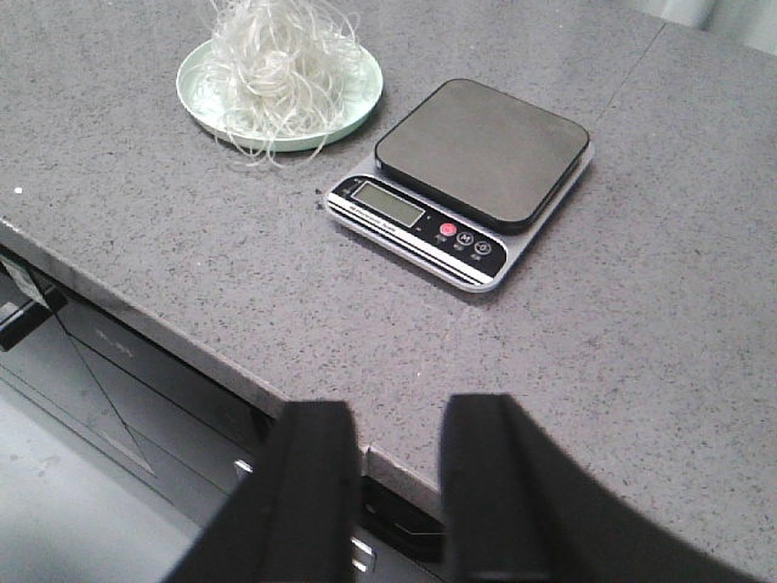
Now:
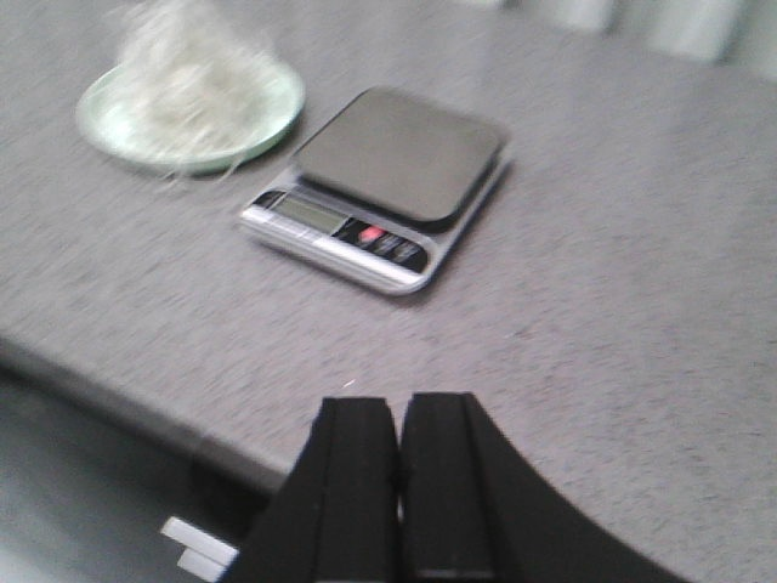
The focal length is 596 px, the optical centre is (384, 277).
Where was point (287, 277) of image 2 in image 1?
[365, 263]
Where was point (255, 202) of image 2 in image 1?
[339, 186]
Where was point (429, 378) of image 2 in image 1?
[496, 377]
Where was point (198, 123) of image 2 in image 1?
[285, 105]
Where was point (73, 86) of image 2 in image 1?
[169, 54]
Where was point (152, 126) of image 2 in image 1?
[243, 105]
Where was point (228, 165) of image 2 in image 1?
[313, 148]
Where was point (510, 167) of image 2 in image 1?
[591, 167]
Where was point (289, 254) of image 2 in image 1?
[368, 240]
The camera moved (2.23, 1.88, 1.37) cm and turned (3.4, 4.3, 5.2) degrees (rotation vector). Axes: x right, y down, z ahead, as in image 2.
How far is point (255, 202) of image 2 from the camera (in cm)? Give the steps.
Match in image 1: (339, 186)
Lens distortion: small
Without the rotation = (339, 186) rotated by (-3.4, -4.3, -5.2) degrees = (288, 228)
Disparity in x = 288 - 255 = 33 px
Pixels from centre = 288 - 384 = -96 px
Depth = (focal length · move right - pixels from centre · move ahead) / disparity = (596 · 2.23 - (-96) · 1.37) / 33 = (1329.08 - (-131.52)) / 33 = 1460.6 / 33 = 44.3 cm
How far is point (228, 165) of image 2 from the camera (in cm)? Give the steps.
Match in image 1: (313, 148)
Lens distortion: small
Without the rotation = (313, 148) rotated by (-3.4, -4.3, -5.2) degrees = (258, 192)
Disparity in x = 258 - 228 = 30 px
Pixels from centre = 258 - 384 = -126 px
Depth = (focal length · move right - pixels from centre · move ahead) / disparity = (596 · 2.23 - (-126) · 1.37) / 30 = (1329.08 - (-172.62)) / 30 = 1501.7 / 30 = 50.1 cm
